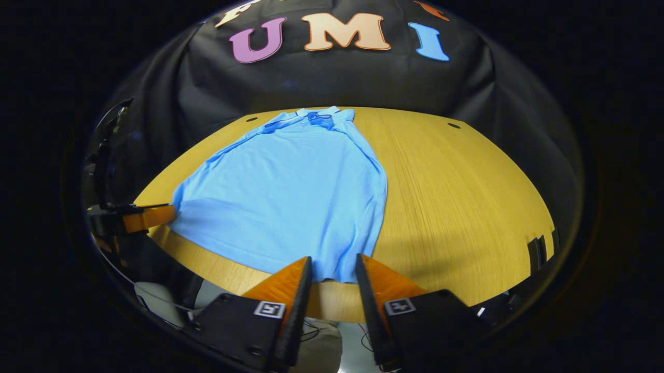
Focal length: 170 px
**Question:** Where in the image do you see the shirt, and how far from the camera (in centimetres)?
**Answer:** (290, 192), 23.2 cm

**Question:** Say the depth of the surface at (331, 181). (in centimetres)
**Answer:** About 24.6 cm.

